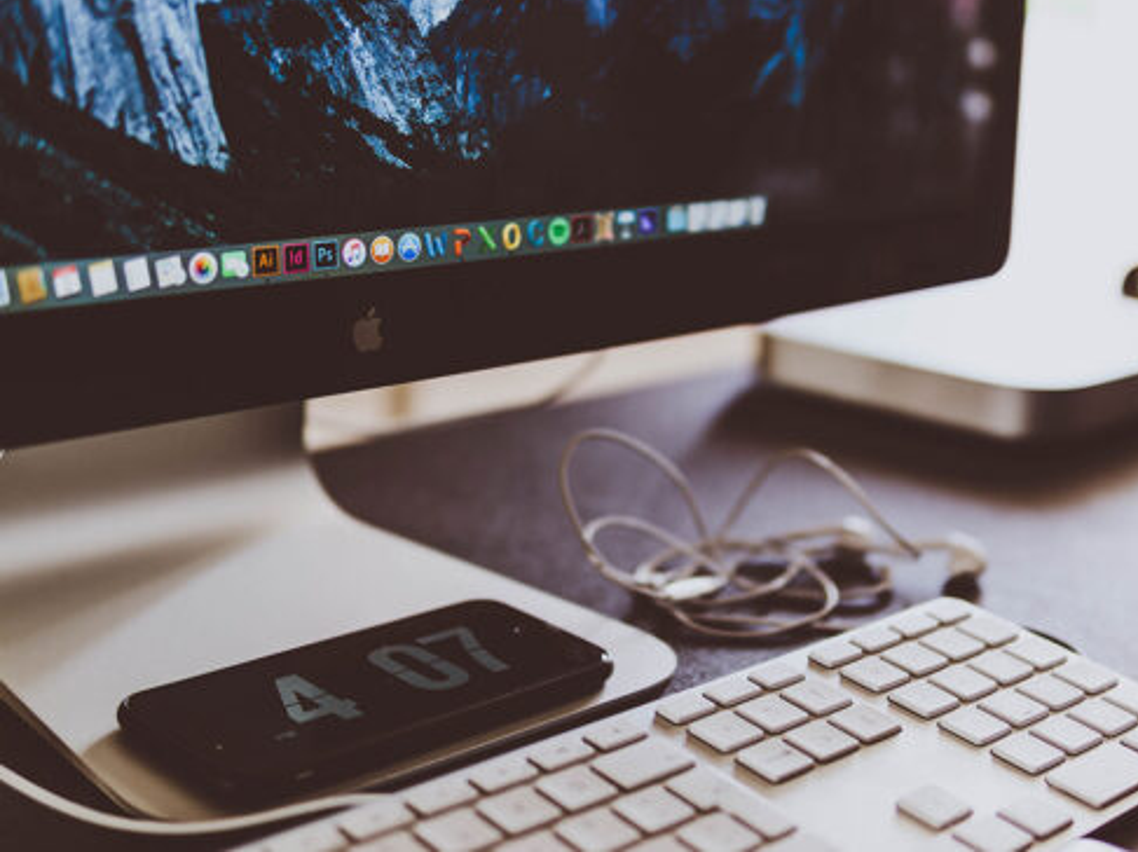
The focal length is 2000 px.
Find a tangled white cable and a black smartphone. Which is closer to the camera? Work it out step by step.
Tangled white cable: at (743, 565), depth ≈ 64.8 cm
Black smartphone: at (361, 701), depth ≈ 52.0 cm
Comparison: 52.0 < 64.8
Closer: black smartphone
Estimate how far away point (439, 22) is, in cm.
54.2
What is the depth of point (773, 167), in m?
0.63
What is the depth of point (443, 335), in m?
0.56
